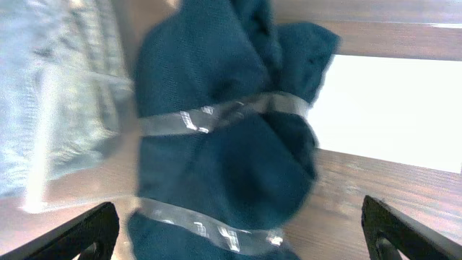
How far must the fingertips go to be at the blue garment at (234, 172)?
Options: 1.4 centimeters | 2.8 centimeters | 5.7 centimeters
2.8 centimeters
